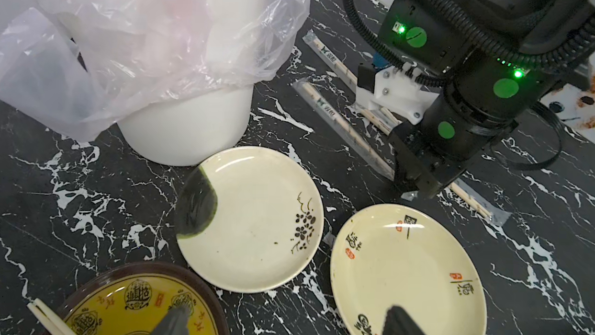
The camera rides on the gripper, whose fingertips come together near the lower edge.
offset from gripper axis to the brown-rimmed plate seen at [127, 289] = 14 centimeters to the left and 15 centimeters down
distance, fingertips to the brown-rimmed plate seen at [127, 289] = 24 centimeters
